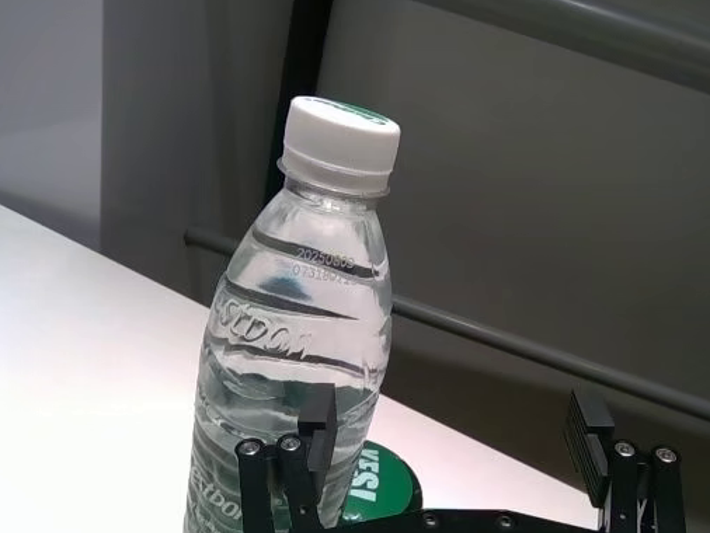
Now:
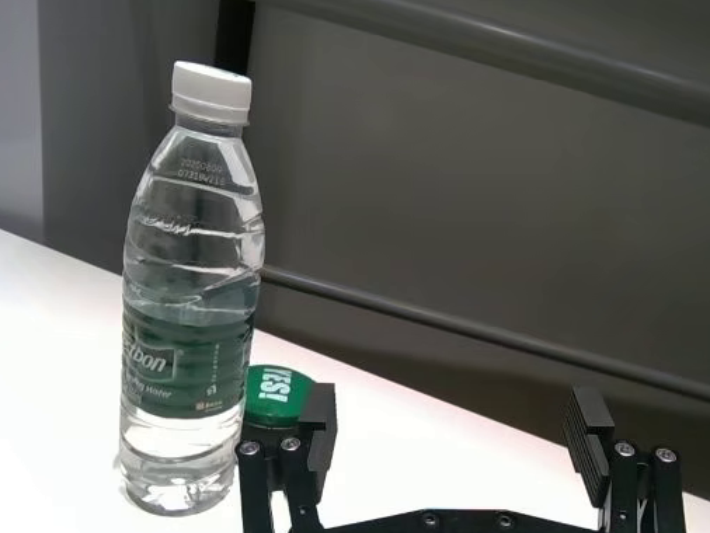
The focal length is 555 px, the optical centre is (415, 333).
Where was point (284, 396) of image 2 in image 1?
[372, 492]
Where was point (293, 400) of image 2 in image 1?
[383, 496]
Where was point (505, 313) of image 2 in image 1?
[588, 336]
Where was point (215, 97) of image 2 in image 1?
[348, 158]
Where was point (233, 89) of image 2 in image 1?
[373, 144]
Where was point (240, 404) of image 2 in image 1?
out of view
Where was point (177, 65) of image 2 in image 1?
[295, 103]
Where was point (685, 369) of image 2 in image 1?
out of view
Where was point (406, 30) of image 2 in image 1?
[518, 18]
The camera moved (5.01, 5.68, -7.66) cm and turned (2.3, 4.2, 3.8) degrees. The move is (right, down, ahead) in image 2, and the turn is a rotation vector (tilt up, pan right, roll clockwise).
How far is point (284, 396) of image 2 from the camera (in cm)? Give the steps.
In image 1: (372, 492)
Lens distortion: small
Corrected for the turn = (372, 492) rotated by (-2.3, -4.2, -3.8) degrees = (342, 522)
Parallax in y = 522 - 396 = 126 px
Pixels from centre = 522 - 333 = 189 px
Depth = (focal length * move down - pixels from centre * move ahead) / parallax = (555 * 5.68 - 189 * (-7.66)) / 126 = (3152.4 - (-1447.74)) / 126 = 4600.14 / 126 = 36.5 cm
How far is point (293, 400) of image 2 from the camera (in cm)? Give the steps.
In image 1: (383, 496)
Lens distortion: small
Corrected for the turn = (383, 496) rotated by (-2.3, -4.2, -3.8) degrees = (353, 525)
Parallax in y = 525 - 400 = 125 px
Pixels from centre = 525 - 333 = 192 px
Depth = (focal length * move down - pixels from centre * move ahead) / parallax = (555 * 5.68 - 192 * (-7.66)) / 125 = (3152.4 - (-1470.72)) / 125 = 4623.12 / 125 = 37.0 cm
